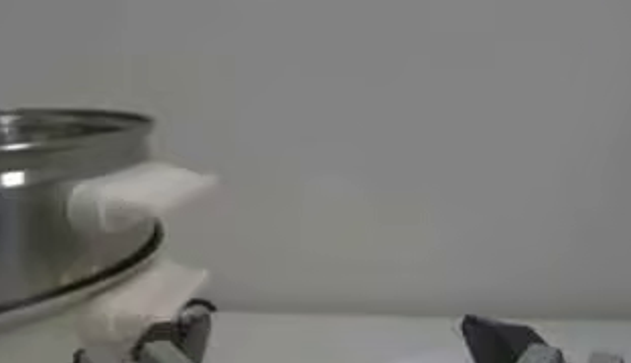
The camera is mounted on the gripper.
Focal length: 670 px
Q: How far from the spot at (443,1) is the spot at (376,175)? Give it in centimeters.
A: I get 17.3 cm.
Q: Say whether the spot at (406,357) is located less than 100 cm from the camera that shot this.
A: yes
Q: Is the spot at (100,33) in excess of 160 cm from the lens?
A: no
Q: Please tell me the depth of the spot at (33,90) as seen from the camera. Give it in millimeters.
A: It's about 685 mm away.
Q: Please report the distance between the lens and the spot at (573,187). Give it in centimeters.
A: 63.5 cm, roughly.
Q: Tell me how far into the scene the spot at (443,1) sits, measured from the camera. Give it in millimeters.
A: It's 581 mm away.
